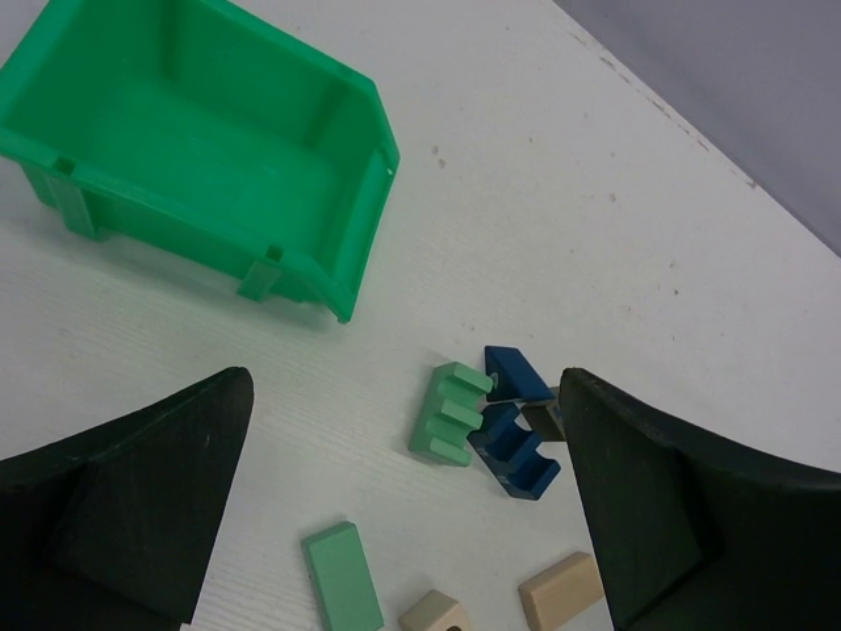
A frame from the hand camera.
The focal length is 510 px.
In the image, does the green plastic bin near [179, 125] appear up or down from the mint-green block near [448, 417]?
(A) up
(B) down
A
Should the gripper translate right or left in the image frame to increase separation from the green plastic bin near [179, 125]?
(A) left
(B) right
B
Horizontally in the frame, is the mint-green block near [448, 417] to the right or left of the hand?
(A) right
(B) left
A
